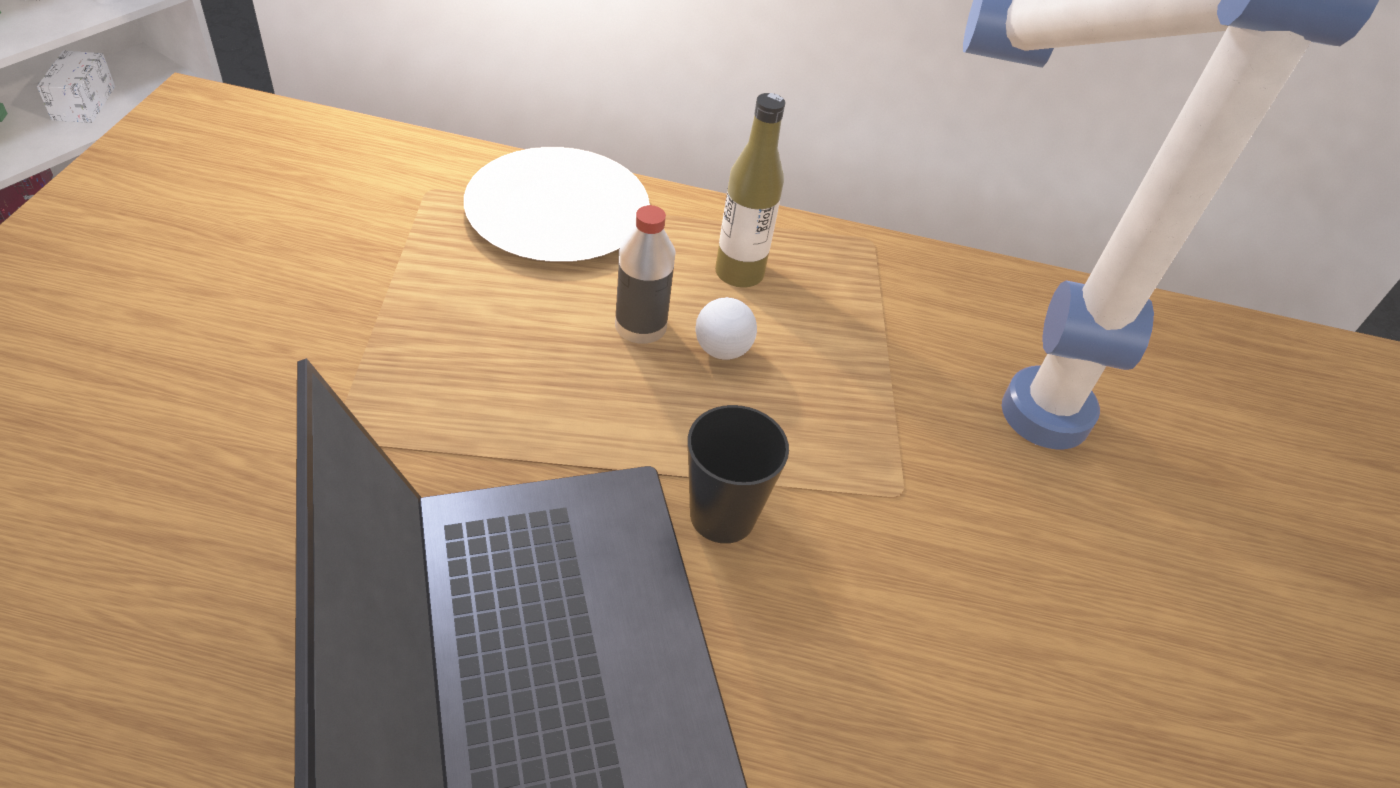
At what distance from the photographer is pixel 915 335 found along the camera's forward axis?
45.05 inches

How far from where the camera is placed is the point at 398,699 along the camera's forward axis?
699 mm

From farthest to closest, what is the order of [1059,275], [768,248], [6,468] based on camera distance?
[1059,275]
[768,248]
[6,468]

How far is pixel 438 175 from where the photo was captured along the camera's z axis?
124.6 cm

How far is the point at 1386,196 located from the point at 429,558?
1.33 metres

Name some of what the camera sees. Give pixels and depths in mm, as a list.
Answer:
- cup (736, 458): 932 mm
- bottle (645, 278): 1013 mm

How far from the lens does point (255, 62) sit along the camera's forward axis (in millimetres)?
3040

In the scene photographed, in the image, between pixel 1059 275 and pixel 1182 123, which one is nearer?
pixel 1182 123

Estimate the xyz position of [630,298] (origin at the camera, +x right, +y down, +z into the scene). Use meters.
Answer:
(-0.073, -0.101, 1.038)

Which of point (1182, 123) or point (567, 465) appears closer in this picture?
point (1182, 123)

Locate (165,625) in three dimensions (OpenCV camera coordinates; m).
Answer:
(-0.440, 0.191, 0.810)

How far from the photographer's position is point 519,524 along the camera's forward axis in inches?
35.24

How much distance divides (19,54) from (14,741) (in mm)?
1313

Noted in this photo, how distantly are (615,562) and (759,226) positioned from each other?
1.397 feet

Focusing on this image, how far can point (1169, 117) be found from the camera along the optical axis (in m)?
1.32

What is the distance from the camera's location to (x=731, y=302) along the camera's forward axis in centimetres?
104.6

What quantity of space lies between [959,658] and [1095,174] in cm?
83.5

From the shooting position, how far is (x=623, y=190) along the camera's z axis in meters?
1.24
